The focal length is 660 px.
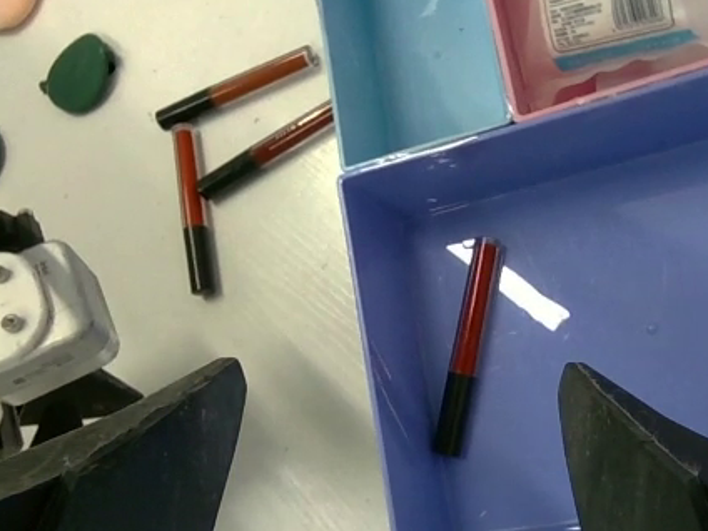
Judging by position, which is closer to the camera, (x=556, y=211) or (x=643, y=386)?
(x=643, y=386)

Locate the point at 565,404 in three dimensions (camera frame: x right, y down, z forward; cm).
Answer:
(4.7, 3.1, 14.1)

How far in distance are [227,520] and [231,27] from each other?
28.7cm

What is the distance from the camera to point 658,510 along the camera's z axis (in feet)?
0.27

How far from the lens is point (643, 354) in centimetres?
27.7

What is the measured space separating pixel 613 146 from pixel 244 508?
10.11 inches

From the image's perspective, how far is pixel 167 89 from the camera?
42.5cm

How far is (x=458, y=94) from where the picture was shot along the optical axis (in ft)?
1.11

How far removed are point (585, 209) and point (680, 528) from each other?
0.24 m

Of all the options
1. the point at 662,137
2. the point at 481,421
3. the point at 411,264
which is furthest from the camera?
the point at 411,264

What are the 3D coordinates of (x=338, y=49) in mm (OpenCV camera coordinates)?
(-6, -98, 305)

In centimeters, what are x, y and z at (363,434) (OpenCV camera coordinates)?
(0.5, 8.5, 32.8)

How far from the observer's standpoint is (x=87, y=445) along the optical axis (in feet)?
0.32

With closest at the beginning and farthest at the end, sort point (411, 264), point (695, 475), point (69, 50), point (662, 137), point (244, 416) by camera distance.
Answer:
point (695, 475), point (662, 137), point (411, 264), point (244, 416), point (69, 50)

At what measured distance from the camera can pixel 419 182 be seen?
291mm

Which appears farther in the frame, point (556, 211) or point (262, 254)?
point (262, 254)

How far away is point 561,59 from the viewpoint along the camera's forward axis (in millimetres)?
273

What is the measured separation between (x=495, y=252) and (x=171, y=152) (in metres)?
0.21

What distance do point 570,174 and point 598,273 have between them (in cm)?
4.9

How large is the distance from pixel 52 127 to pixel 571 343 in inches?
14.37

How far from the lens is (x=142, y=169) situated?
1.378 ft

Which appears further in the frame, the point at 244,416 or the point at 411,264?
the point at 244,416

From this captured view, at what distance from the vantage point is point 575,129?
0.26 meters
